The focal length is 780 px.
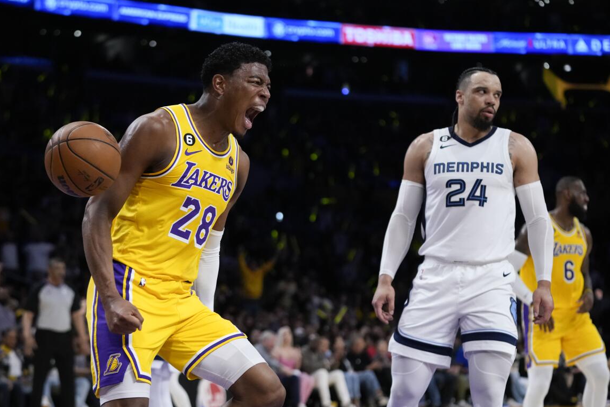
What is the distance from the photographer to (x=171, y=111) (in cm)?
389

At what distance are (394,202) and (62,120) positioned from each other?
30.6 ft

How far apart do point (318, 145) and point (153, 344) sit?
19.3 meters

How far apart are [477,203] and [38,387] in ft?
18.7

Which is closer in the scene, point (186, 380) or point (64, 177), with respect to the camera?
point (64, 177)

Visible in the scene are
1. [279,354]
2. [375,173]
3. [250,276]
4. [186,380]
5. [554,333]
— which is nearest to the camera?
[554,333]

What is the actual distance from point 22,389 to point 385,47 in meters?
13.6

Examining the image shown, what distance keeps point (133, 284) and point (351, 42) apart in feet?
55.5

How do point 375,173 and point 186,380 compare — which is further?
point 375,173

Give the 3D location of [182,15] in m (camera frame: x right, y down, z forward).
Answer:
(-2.81, -4.31, 18.05)

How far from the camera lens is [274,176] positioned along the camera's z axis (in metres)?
21.1

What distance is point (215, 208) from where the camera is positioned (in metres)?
3.94

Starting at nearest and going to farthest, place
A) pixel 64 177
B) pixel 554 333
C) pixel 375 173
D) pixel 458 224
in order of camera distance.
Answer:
1. pixel 64 177
2. pixel 458 224
3. pixel 554 333
4. pixel 375 173

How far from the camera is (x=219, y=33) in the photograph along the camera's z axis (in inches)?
728

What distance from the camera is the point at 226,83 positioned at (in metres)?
4.01

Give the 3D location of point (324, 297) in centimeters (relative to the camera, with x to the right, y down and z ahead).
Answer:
(40, 196, 1639)

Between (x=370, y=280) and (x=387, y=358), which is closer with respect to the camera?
(x=387, y=358)

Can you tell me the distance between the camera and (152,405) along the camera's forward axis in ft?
21.0

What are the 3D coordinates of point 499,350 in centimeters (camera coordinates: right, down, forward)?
(105, 79, 424)

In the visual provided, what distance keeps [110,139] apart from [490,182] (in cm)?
211

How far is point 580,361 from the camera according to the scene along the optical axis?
6755mm

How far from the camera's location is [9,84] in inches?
746

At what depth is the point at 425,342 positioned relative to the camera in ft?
14.5
